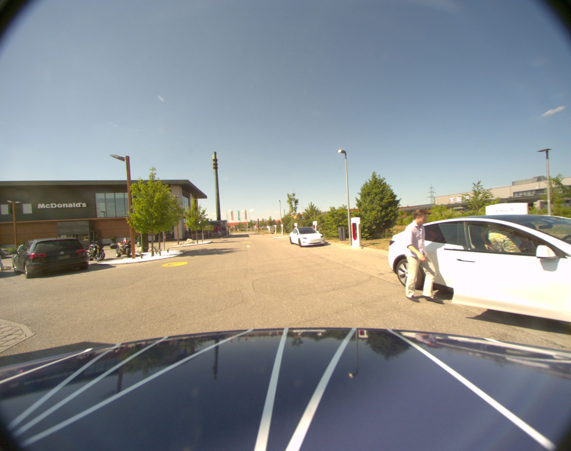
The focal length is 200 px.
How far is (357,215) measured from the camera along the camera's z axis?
1601 centimetres

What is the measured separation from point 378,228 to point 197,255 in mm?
12957

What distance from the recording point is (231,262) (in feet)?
32.4

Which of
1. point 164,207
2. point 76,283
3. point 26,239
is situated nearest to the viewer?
point 76,283

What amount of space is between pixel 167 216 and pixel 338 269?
1119cm

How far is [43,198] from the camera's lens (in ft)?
92.2

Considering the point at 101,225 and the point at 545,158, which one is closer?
the point at 545,158

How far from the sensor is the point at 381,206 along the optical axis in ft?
56.3

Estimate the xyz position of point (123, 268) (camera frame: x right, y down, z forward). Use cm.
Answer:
(-779, 197, 960)

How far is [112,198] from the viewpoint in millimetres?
30408

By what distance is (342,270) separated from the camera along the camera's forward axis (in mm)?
7536

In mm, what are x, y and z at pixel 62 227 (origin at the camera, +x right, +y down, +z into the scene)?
(-30945, -32, 27618)

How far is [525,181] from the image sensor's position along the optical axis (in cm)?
5362

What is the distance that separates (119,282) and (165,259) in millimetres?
4547

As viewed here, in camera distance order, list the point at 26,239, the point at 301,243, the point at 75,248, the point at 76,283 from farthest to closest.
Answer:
the point at 26,239 → the point at 301,243 → the point at 75,248 → the point at 76,283

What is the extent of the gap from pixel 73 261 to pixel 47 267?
0.76 m

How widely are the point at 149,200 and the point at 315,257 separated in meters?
9.73

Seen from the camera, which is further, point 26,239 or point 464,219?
point 26,239

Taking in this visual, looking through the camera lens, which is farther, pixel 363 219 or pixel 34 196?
pixel 34 196

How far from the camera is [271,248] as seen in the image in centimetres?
1511

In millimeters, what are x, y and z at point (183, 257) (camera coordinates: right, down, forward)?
(-6263, 1811, 12155)

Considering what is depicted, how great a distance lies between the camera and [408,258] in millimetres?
3900

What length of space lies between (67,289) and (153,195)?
6.51 m
